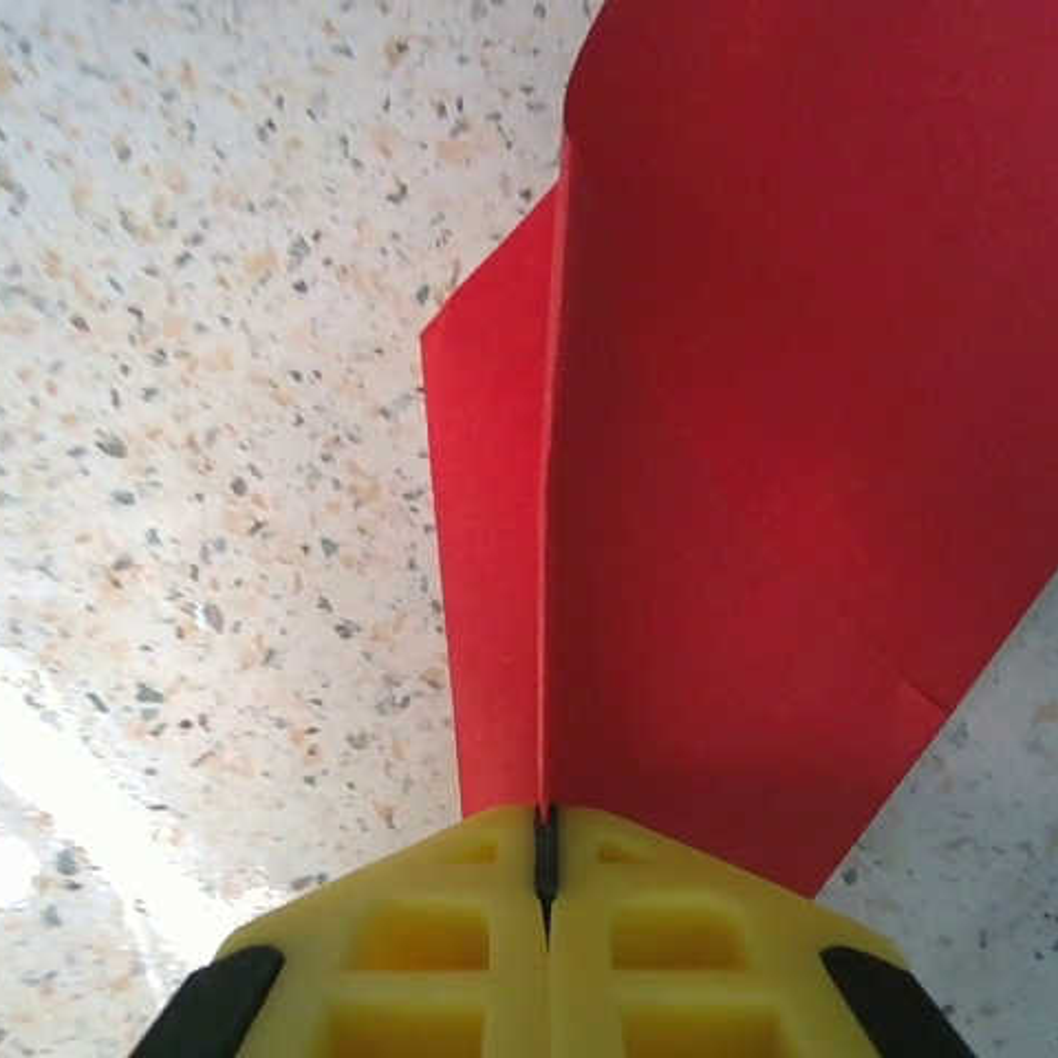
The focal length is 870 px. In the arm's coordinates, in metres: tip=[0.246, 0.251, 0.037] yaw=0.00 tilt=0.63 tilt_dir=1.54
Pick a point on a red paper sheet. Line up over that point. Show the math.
Red paper sheet: pixel (821, 397)
Going straight down, the gripper lands at: (544, 820)
Gap right in the image ≈ 0.042 m
Gap up in the image ≈ 0.061 m
Image right, in the arm's axes = (cos(yaw), sin(yaw)) = (cos(0.00), sin(0.00)) = (1.000, 0.000)
Image up, in the arm's axes = (-sin(yaw), cos(yaw)) = (0.000, 1.000)
Move = gap right · image right + gap up · image up = 0.042 · (1.000, 0.000) + 0.061 · (0.000, 1.000) = (0.042, 0.061) m
Goal = tip + move = (0.246, 0.251) + (0.042, 0.061) = (0.288, 0.312) m
Distance to move = √(0.042² + 0.061²) = 0.074 m
Already lined up (within 0.02 m)? 0.074 ≥ 0.02, so no
